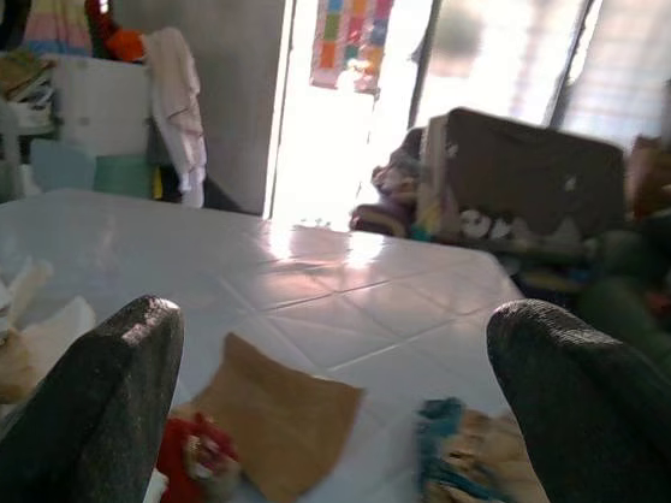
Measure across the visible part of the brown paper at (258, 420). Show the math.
Actual size ≈ 9.1 cm
Endpoints: (201, 395), (340, 456)
Size in pixels = √((340 - 201)² + (456 - 395)²) = 152 px
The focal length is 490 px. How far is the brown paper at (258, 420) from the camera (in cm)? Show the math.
Depth = focal length · actual size / size in pixels = 490 · 9.1 / 152 = 29.3 cm
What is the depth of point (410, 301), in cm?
56.4
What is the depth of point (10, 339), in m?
0.284
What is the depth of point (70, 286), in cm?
47.0
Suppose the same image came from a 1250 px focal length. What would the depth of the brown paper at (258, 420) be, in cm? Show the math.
Depth = focal length · actual size / size in pixels = 1250 · 9.1 / 152 = 74.8 cm
